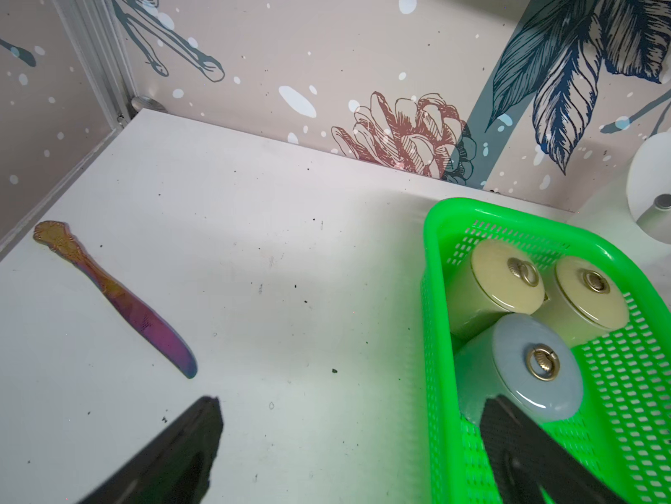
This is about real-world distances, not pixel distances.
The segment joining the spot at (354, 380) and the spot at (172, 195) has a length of 30.0 centimeters.
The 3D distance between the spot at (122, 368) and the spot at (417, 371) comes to 27.0 centimeters.
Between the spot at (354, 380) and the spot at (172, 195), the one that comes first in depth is the spot at (354, 380).
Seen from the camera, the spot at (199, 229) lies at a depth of 34.5 centimeters.
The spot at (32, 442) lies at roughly 22.1 centimeters from the camera.
